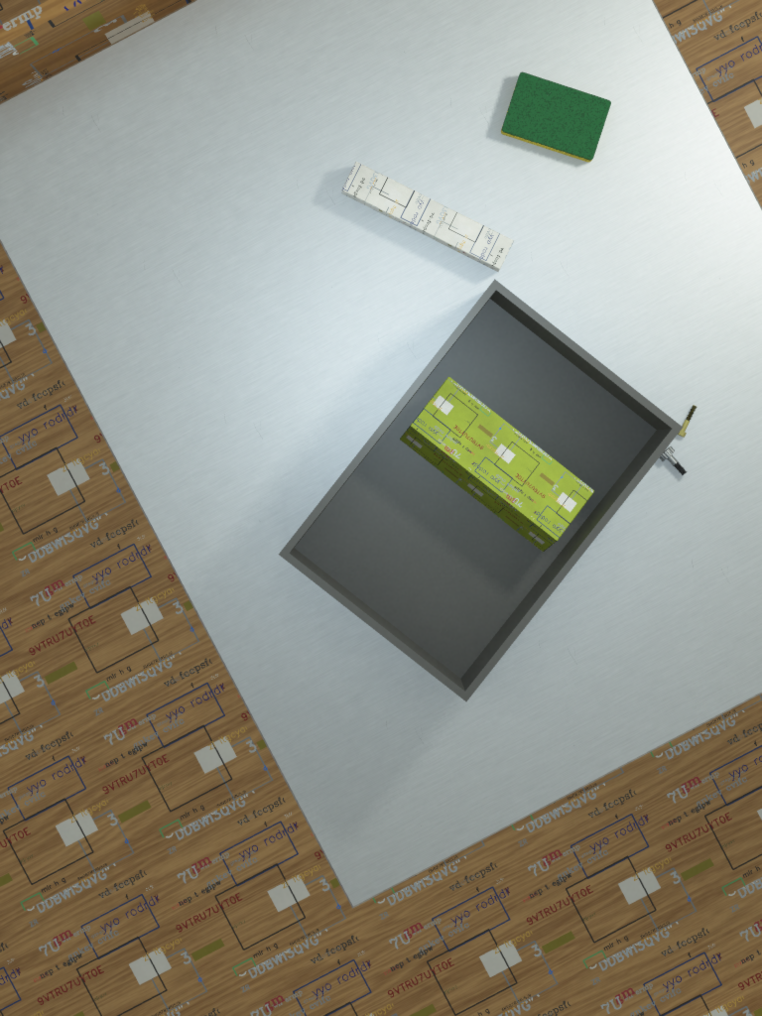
Q: How far off is the bolt at (672, 459) from whoever took this picture (cm)?
A: 309
Q: how far the bolt at (672, 459) from the spot at (726, 39)
In cm, please.
A: 92
Q: If I'm looking through this camera, how far away is the sponge at (556, 117) (cm)?
A: 307
Q: What is the depth value of the box at (497, 464) (cm)?
A: 302
Q: The spot at (735, 321) is how far from the box at (497, 464) (cm)?
A: 33
Q: Give me the range from the camera to the spot at (726, 39). In cm, please.
A: 377
Q: The spot at (494, 968) or the spot at (332, 528), farther from camera?
A: spot at (494, 968)
